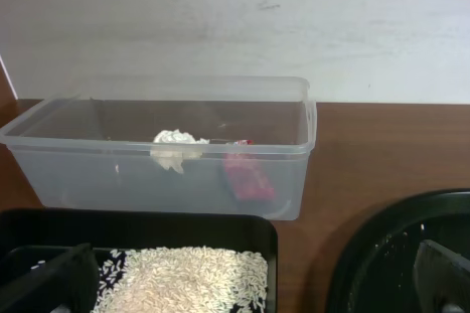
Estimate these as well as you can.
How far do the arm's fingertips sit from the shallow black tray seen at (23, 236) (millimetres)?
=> 322 mm in a straight line.
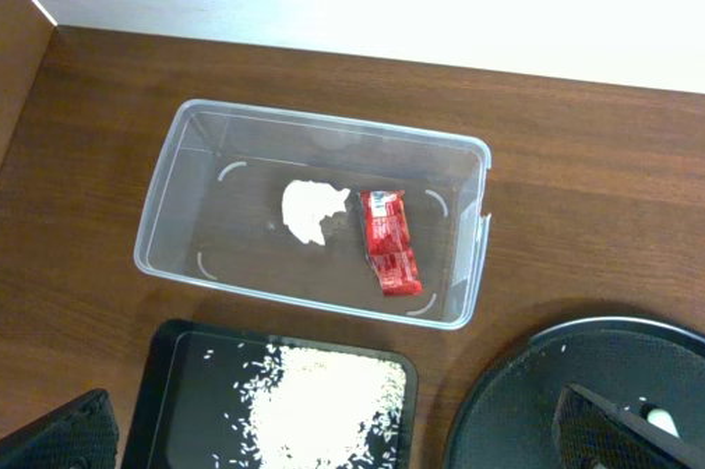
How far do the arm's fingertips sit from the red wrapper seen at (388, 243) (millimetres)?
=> 410 mm in a straight line.
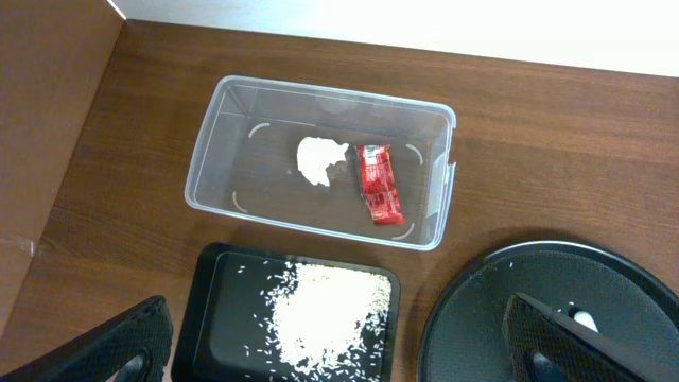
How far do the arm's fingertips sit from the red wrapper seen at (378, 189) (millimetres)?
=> 409 mm in a straight line.
